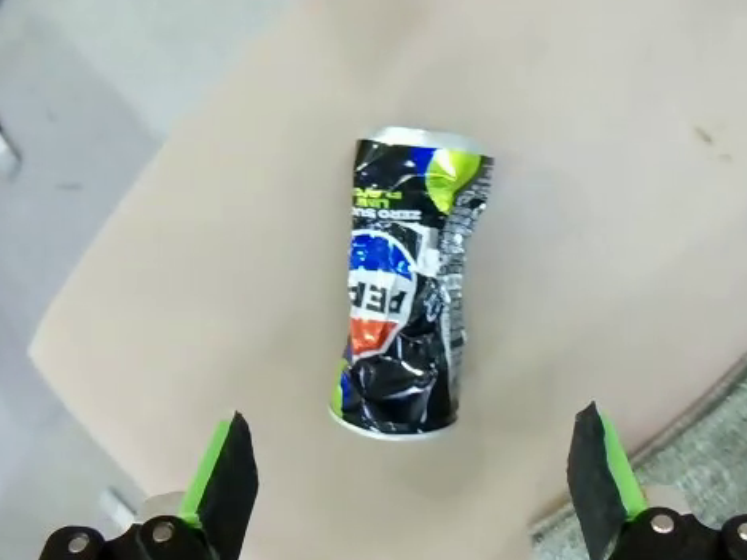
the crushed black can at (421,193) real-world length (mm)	108
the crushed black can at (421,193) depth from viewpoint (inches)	7.6
